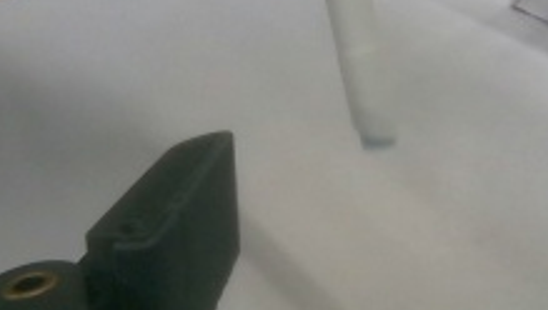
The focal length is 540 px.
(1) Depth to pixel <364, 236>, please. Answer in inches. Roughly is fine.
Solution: Approx. 9 inches.
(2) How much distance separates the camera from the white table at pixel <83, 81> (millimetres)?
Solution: Approx. 319 millimetres.
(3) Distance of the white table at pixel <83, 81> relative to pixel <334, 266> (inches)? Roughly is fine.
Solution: Approx. 7 inches.
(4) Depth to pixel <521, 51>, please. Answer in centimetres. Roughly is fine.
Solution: Approx. 29 centimetres.
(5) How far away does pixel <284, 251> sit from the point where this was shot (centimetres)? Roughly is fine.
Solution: Approx. 22 centimetres.
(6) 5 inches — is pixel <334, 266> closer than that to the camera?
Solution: No.
